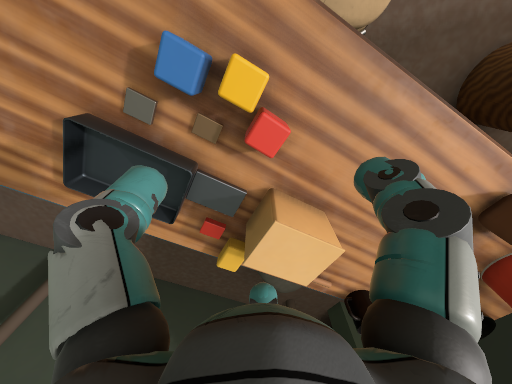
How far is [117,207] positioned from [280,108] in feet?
1.096

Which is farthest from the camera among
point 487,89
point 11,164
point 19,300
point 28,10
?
point 19,300

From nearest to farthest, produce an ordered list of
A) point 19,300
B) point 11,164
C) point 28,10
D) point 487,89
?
point 28,10 < point 11,164 < point 487,89 < point 19,300

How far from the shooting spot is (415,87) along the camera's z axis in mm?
332

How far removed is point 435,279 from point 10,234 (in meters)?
2.981

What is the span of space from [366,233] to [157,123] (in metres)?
0.562

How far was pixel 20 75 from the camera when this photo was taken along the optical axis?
323mm

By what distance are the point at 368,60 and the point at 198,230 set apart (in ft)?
1.646

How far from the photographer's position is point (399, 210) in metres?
0.068

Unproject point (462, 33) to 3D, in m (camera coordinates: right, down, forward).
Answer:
(1.114, -0.855, 1.032)

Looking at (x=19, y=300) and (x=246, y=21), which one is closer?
(x=246, y=21)

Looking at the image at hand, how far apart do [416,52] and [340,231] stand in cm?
125.4

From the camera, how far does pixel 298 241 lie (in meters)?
0.355

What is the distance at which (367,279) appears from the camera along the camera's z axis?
0.621m

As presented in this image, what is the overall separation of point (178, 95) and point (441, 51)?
1.520 metres

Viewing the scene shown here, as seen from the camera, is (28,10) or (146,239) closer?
(28,10)

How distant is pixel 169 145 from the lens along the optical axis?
0.386 meters

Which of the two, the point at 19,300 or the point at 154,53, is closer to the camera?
the point at 154,53

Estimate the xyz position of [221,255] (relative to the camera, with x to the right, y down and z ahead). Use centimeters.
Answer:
(-9.1, 16.8, 50.7)

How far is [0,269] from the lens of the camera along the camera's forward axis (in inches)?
64.16

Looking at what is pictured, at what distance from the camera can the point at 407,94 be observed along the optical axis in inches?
13.30

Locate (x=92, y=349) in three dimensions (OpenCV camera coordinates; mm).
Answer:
(-36, 35, 42)

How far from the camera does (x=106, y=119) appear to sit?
0.360 m
